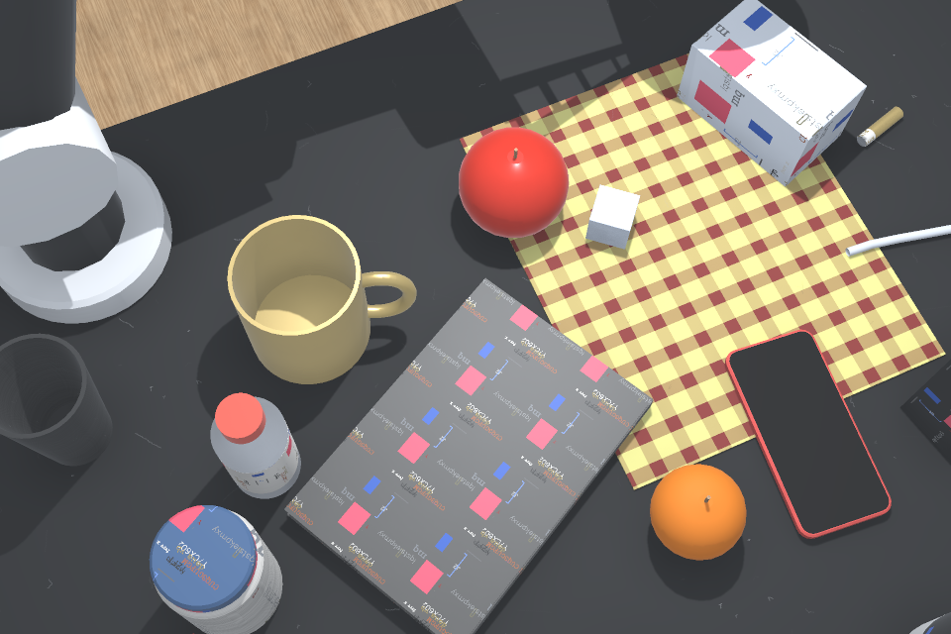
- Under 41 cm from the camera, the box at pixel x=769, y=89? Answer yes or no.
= no
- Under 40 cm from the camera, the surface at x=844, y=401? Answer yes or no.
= no
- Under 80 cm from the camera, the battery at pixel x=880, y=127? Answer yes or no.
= no
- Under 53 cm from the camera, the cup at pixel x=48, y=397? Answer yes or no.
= no
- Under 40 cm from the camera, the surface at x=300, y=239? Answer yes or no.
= no
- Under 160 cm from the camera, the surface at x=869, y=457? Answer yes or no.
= yes
